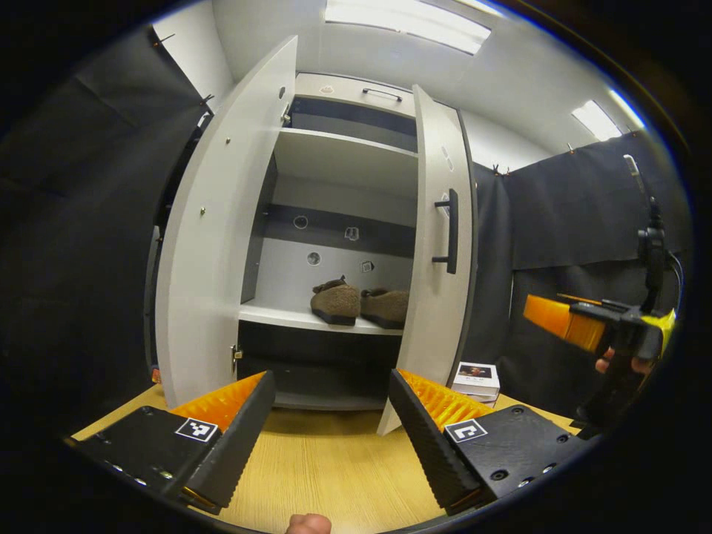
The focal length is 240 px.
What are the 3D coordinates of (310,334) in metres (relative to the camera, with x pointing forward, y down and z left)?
(0.708, 0.240, 0.141)

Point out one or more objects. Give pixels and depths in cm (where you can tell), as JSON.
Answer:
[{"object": "table", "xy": [328, 475]}, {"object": "white shoe cabinet", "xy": [343, 159], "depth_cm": 58.1}]

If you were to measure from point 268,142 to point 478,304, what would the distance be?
1.28 m

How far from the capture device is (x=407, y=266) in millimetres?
787

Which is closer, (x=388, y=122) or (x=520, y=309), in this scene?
(x=388, y=122)

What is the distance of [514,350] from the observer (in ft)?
3.63

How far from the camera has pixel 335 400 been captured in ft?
1.55

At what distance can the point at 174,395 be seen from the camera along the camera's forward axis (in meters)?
0.13

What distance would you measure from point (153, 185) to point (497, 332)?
2.02 m

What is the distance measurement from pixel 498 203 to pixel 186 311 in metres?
1.53

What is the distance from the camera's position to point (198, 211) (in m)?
0.18

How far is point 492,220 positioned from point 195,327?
1448 millimetres

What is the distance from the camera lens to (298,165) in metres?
0.63

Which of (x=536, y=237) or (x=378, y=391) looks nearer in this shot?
(x=378, y=391)

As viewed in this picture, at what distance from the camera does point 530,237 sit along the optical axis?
110.9cm

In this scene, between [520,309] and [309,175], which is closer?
[309,175]

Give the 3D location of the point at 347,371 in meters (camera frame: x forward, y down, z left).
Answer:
(0.665, 0.366, 0.022)

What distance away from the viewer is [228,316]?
0.34 m
